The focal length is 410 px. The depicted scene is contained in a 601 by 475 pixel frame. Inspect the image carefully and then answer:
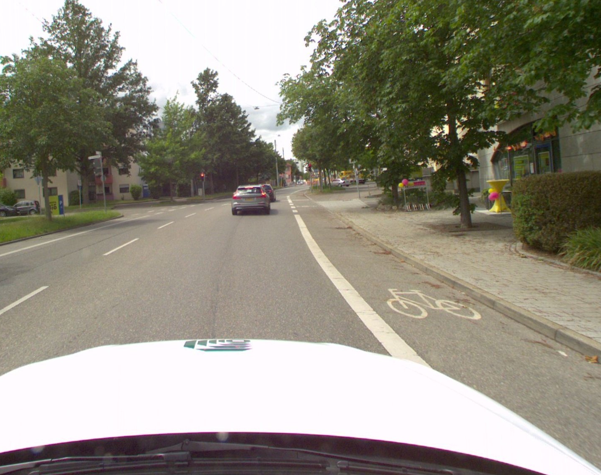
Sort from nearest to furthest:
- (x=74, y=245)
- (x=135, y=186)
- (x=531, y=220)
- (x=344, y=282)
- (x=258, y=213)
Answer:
1. (x=344, y=282)
2. (x=531, y=220)
3. (x=74, y=245)
4. (x=258, y=213)
5. (x=135, y=186)

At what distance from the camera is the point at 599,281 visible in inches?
264

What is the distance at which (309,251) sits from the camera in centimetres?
943

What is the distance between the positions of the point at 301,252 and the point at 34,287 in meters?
5.39

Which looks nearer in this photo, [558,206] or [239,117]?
[558,206]

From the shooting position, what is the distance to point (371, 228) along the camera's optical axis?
44.2ft

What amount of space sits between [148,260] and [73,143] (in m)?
12.1

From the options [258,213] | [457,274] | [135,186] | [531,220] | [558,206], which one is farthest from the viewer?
[135,186]

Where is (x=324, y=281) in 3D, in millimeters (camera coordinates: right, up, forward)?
(315, -658, 6755)

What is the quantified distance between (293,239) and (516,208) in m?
4.92

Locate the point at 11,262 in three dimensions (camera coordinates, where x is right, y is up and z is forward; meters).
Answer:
(-6.69, -0.64, 8.42)

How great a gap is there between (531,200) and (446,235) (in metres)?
2.95

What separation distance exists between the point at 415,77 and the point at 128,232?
404 inches

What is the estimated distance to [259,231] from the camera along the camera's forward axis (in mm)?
12984

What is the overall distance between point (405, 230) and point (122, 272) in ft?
28.1

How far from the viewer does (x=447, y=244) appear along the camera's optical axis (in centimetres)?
1018

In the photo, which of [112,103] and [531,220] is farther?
[112,103]

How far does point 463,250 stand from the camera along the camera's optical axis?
9.33 m

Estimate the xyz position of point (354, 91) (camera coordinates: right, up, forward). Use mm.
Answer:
(1529, 4283, 12309)

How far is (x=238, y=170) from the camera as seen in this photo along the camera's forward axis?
6639 cm

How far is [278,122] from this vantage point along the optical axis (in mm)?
19695

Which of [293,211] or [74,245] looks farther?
[293,211]

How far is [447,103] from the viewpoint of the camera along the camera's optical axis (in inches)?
499
